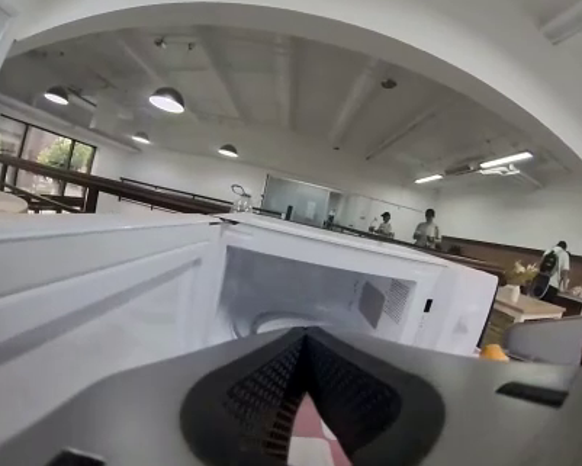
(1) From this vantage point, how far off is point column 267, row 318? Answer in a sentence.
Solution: Along the camera's viewing axis, point column 267, row 318 is 427 mm out.
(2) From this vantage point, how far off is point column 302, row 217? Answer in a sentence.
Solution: Along the camera's viewing axis, point column 302, row 217 is 4898 mm out.
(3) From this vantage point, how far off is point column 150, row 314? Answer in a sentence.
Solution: Along the camera's viewing axis, point column 150, row 314 is 154 mm out.
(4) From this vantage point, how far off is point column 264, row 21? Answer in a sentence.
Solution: Along the camera's viewing axis, point column 264, row 21 is 983 mm out.
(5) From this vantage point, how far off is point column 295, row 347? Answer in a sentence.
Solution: Along the camera's viewing axis, point column 295, row 347 is 96 mm out.
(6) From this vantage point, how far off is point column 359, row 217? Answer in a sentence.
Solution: Along the camera's viewing axis, point column 359, row 217 is 4689 mm out.
